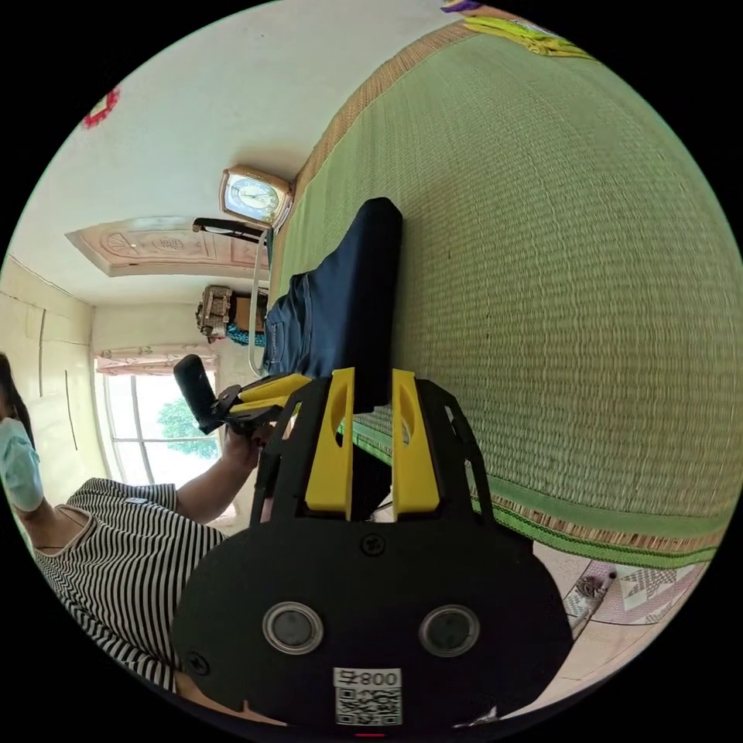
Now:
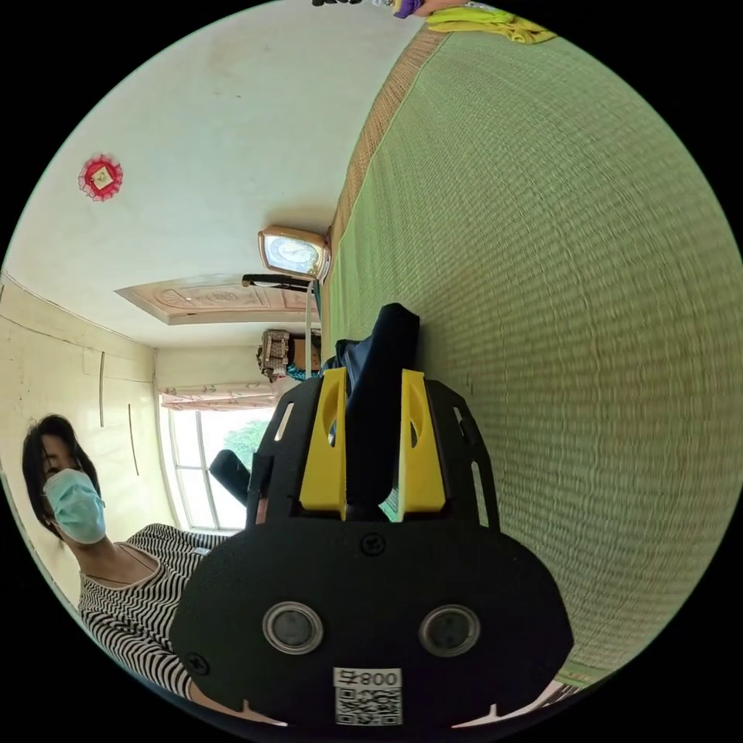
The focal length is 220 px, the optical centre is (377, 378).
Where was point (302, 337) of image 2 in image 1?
[246, 295]
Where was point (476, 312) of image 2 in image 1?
[455, 198]
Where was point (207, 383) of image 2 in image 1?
[143, 344]
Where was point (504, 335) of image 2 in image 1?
[480, 207]
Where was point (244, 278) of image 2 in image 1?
[195, 222]
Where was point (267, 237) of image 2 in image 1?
[231, 176]
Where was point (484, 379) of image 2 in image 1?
[462, 241]
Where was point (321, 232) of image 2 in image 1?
[288, 178]
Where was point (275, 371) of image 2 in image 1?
[215, 331]
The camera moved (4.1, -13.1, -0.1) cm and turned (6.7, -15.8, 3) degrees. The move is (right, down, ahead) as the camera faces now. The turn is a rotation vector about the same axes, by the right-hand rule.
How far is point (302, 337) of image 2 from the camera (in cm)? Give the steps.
Match in image 1: (246, 295)
Lens distortion: too large to triangulate
Depth ≈ 336.6 cm
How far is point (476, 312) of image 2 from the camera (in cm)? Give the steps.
Match in image 1: (455, 198)
Lens distortion: too large to triangulate
Depth ≈ 18.9 cm
